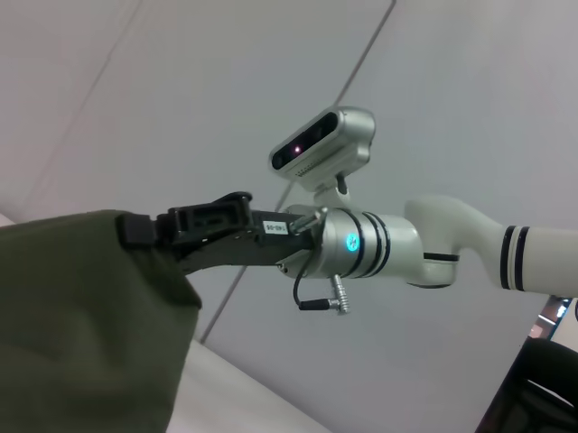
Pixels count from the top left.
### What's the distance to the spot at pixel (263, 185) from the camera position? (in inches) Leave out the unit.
34

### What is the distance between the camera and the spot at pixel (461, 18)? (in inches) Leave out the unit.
33

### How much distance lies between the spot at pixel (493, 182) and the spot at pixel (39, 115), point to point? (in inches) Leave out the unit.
30

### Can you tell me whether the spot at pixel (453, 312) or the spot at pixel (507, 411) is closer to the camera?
spot at pixel (453, 312)

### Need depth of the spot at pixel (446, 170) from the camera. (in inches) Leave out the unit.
32

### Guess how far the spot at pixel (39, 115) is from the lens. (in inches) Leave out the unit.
38

